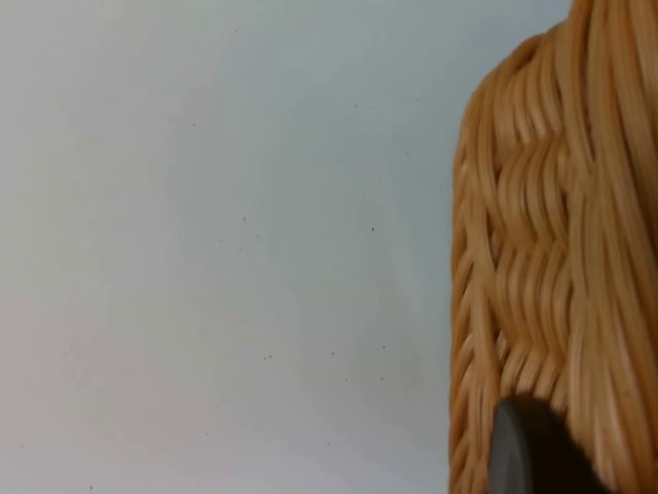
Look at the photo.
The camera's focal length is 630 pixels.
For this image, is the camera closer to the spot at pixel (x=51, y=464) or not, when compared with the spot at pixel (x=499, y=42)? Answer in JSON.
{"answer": true}

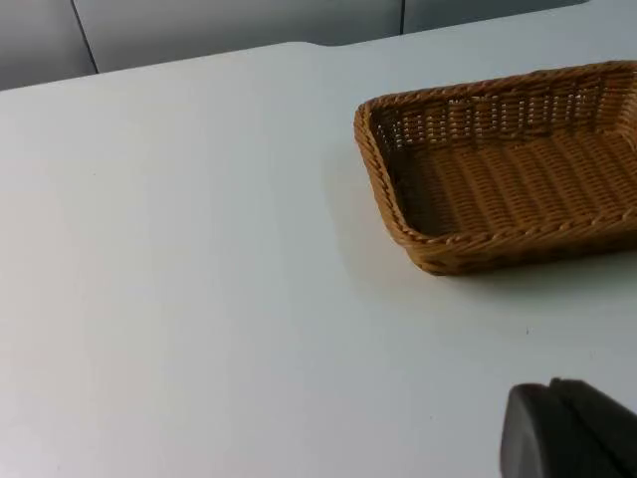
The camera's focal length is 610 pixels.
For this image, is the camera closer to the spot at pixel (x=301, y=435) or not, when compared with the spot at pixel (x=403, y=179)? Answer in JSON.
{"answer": true}

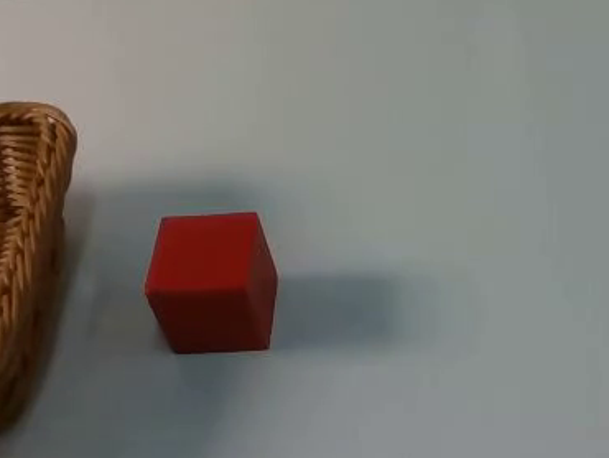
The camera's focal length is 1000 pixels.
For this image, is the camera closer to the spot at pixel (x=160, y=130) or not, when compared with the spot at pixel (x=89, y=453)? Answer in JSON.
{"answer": false}

